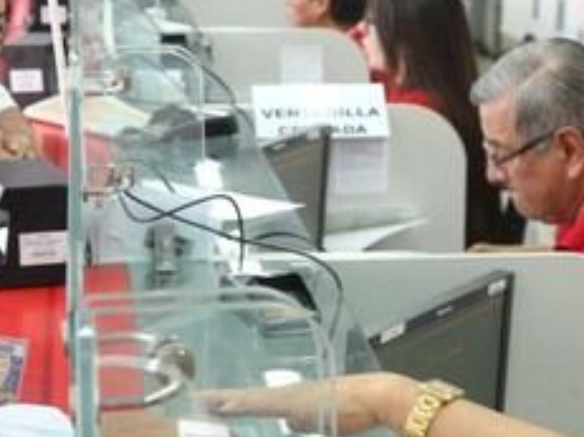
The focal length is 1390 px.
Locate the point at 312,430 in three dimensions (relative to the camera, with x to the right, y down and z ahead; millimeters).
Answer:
(17, 184, 1222)

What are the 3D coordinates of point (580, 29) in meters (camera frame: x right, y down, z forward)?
(1.74, -1.15, 8.45)

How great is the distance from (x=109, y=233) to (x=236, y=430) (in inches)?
29.5

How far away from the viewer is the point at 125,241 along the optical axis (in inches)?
74.4

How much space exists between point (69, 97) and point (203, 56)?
1.41 meters

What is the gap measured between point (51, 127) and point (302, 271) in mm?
1926

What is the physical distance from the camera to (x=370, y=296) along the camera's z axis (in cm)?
209

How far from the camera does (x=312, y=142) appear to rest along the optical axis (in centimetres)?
288

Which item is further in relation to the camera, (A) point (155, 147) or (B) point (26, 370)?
(A) point (155, 147)

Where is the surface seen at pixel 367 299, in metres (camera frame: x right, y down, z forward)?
(0.11, 0.12, 2.09)

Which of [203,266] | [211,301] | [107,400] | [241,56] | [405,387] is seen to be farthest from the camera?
[241,56]

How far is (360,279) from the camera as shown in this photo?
6.83 ft

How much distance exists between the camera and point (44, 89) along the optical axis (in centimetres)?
433

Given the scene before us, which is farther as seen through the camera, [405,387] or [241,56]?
[241,56]

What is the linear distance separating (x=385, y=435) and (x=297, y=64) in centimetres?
247

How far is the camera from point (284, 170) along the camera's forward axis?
2791mm

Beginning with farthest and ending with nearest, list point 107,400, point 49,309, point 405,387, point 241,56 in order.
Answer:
point 241,56
point 49,309
point 405,387
point 107,400

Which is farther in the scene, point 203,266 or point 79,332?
point 203,266

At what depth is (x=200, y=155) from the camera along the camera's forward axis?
2.54m

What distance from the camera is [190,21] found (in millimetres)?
4221

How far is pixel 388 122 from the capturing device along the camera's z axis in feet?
10.3

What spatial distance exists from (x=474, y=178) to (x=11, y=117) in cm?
118

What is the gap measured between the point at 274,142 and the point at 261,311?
62.4 inches
